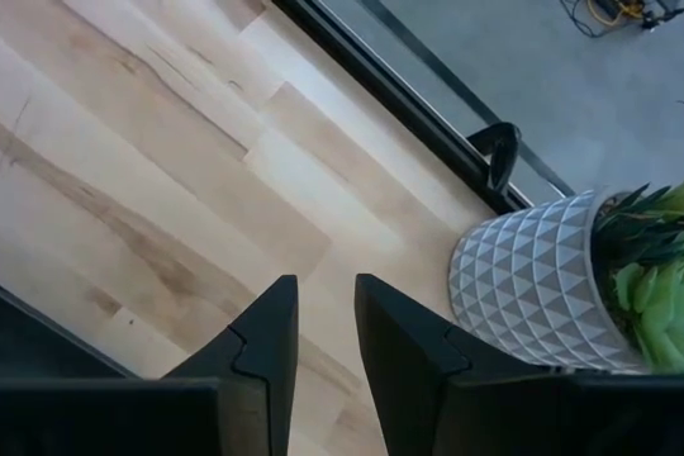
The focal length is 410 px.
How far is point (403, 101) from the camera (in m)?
0.377
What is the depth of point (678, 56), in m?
2.454
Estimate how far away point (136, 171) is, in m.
0.289
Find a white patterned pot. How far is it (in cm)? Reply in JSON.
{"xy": [523, 291], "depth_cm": 29.7}
